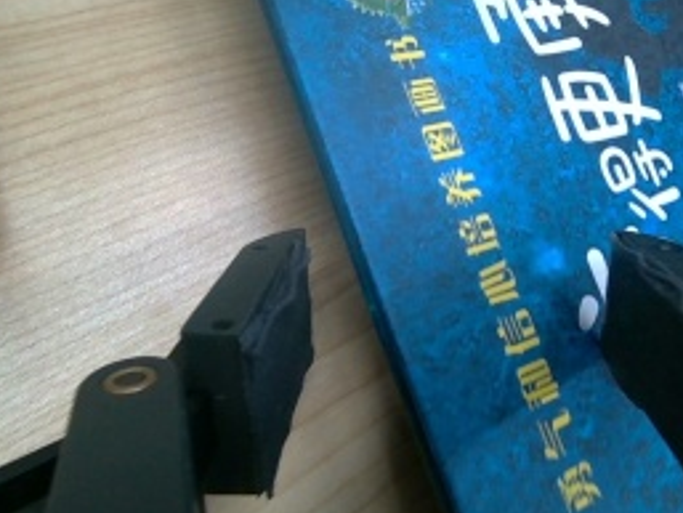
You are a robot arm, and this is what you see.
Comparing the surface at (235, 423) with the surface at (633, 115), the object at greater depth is the surface at (633, 115).
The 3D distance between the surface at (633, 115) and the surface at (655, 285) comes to 6 cm.
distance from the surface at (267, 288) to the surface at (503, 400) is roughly 4 cm
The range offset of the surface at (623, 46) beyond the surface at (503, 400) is 4 cm.
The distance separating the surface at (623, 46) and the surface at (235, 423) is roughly 12 cm.
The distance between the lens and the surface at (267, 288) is 8 cm.
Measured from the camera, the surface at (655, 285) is 8 cm away.
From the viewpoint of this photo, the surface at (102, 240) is 11 cm away.
